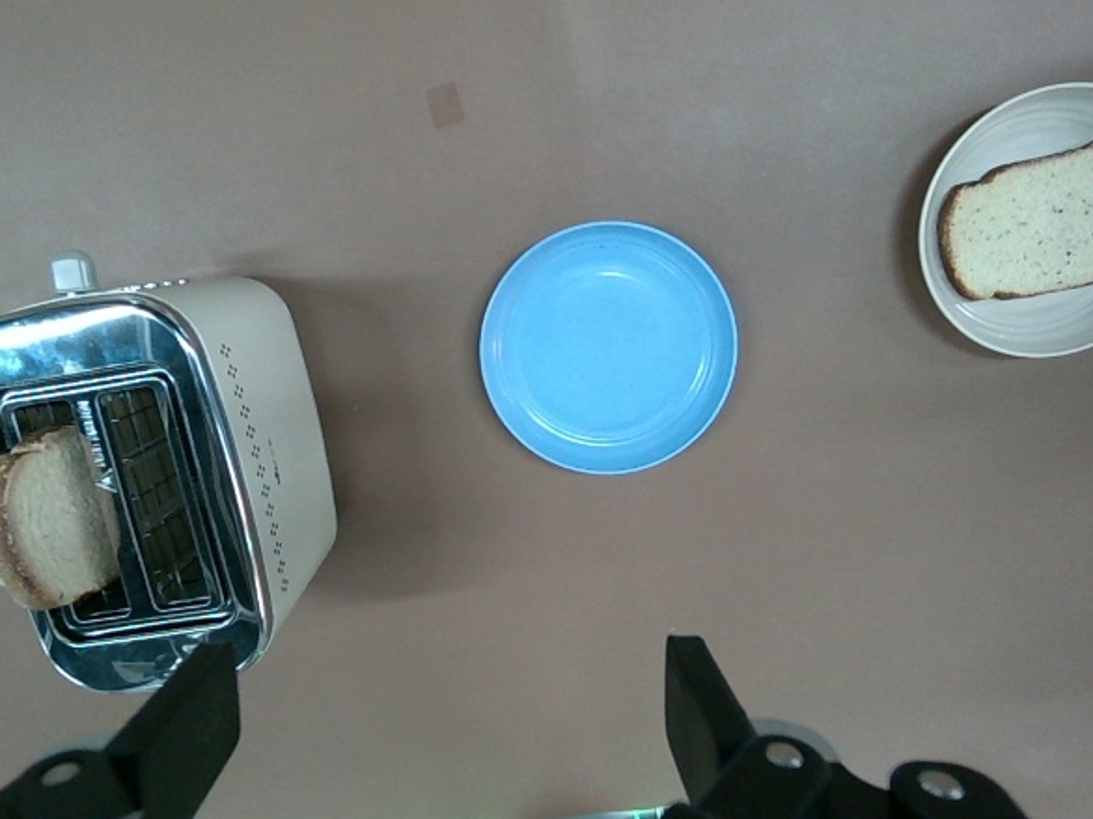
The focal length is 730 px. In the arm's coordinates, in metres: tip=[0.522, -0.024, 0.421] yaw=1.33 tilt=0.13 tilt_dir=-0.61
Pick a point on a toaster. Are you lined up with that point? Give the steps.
Toaster: at (179, 375)
Where the gripper would land: (515, 345)
Offset right in the image ≈ -0.187 m
Offset up in the image ≈ 0.014 m (measured in the arm's xy plane; from this camera angle, the point appears below the landing spot)
Image right, in the arm's axes = (cos(yaw), sin(yaw)) = (cos(1.33), sin(1.33)) = (0.238, 0.971)
Image up, in the arm's axes = (-sin(yaw), cos(yaw)) = (-0.971, 0.238)
Move = offset right × image right + offset up × image up = -0.187 × (0.238, 0.971) + 0.014 × (-0.971, 0.238) = (-0.058, -0.178) m
New position = tip + move = (0.522, -0.024) + (-0.058, -0.178) = (0.464, -0.202) m
Distance to move = √((-0.058)² + (-0.178)²) = 0.187 m
Lined up (within 0.02 m)? 0.187 ≥ 0.02, so no
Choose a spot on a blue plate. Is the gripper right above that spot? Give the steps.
Blue plate: at (610, 325)
Where the gripper would land: (515, 345)
Offset right in the image ≈ 0.076 m
Offset up in the image ≈ 0.014 m
Image right, in the arm's axes = (cos(yaw), sin(yaw)) = (cos(1.33), sin(1.33)) = (0.238, 0.971)
Image up, in the arm's axes = (-sin(yaw), cos(yaw)) = (-0.971, 0.238)
Move = offset right × image right + offset up × image up = 0.076 × (0.238, 0.971) + 0.014 × (-0.971, 0.238) = (0.004, 0.077) m
New position = tip + move = (0.522, -0.024) + (0.004, 0.077) = (0.526, 0.053) m
Distance to move = √(0.004² + 0.077²) = 0.077 m
Lined up (within 0.02 m)? 0.077 ≥ 0.02, so no
